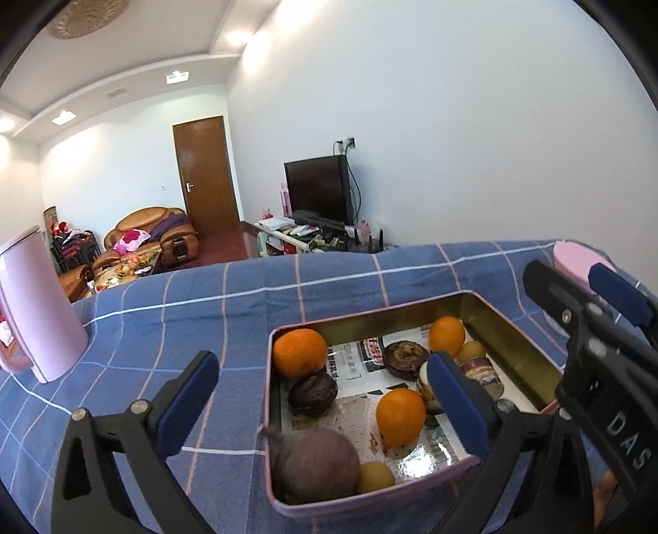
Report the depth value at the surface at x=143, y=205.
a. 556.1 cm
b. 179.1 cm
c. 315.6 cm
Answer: c
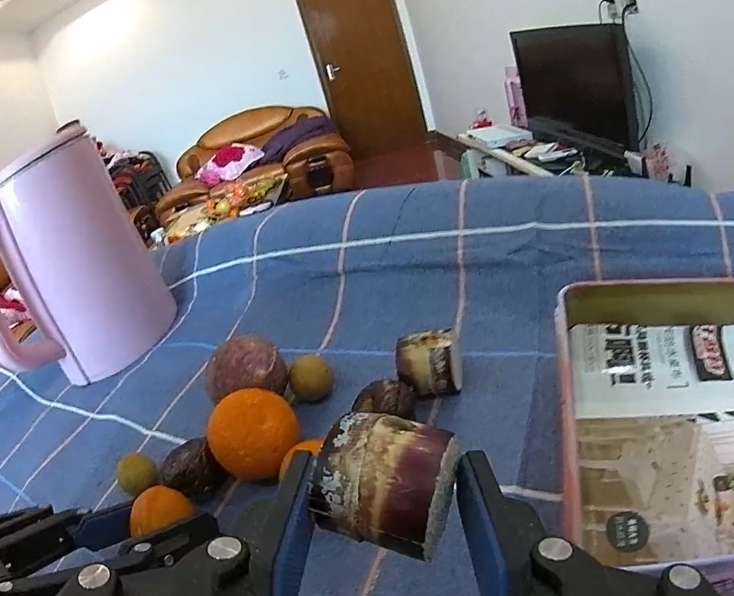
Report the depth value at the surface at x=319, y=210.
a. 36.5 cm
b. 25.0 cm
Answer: a
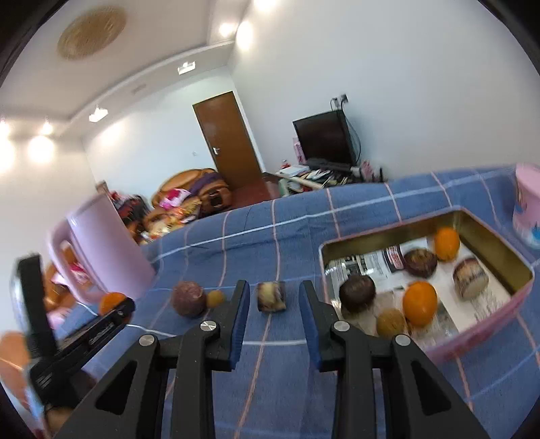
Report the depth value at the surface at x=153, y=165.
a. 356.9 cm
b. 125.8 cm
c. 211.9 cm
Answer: a
